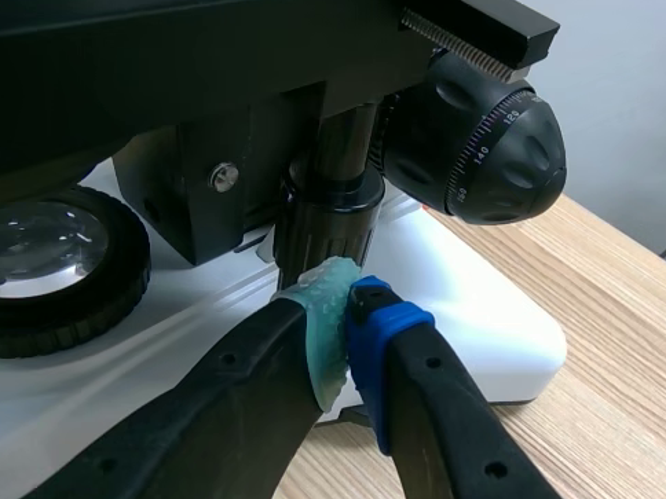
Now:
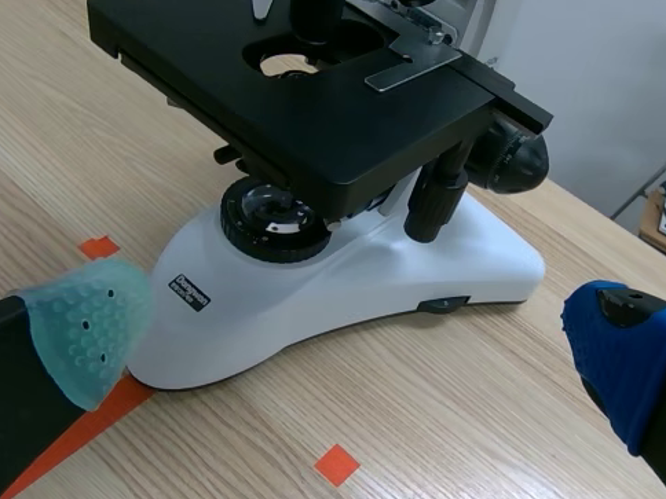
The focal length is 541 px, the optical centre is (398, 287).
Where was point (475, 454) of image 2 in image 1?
out of view
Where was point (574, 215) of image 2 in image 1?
[616, 256]
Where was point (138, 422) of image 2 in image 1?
out of view
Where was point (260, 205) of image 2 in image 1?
out of view
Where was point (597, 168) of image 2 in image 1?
[646, 198]
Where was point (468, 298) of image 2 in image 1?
hidden
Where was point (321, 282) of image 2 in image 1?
[104, 390]
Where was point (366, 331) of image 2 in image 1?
hidden
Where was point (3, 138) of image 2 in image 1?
out of view
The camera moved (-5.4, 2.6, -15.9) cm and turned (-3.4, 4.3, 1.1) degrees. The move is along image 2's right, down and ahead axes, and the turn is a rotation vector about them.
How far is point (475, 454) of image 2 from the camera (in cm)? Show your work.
Match in image 1: out of view, so can't triangulate
Estimated depth ≈ 33.9 cm
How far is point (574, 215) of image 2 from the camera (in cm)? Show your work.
Match in image 1: (616, 256)
Lens distortion: small
Without the rotation = (616, 256) rotated by (3.4, -4.3, -1.1) degrees = (570, 221)
Shift in y = 221 − 215 = 6 px, too small to triangulate
Estimated depth ≈ 54.4 cm
